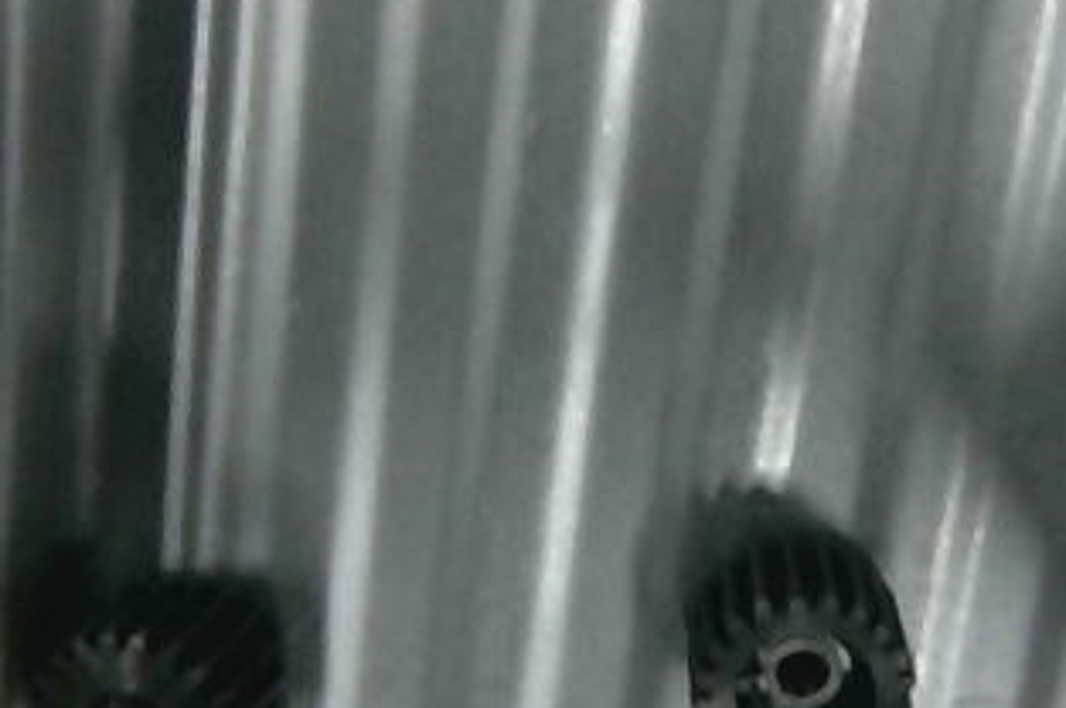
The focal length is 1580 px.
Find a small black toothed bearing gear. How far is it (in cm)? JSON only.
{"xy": [795, 634], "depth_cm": 14.9}
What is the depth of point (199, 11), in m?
0.144
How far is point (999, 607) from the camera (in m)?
0.161
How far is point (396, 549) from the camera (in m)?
0.157
